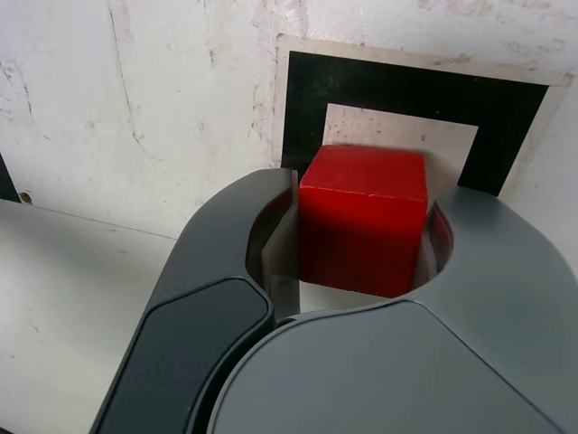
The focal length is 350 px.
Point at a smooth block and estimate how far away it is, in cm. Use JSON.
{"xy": [362, 194], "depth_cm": 10.7}
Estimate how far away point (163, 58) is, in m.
0.153
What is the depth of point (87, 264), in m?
0.241
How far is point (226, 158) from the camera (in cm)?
17.3
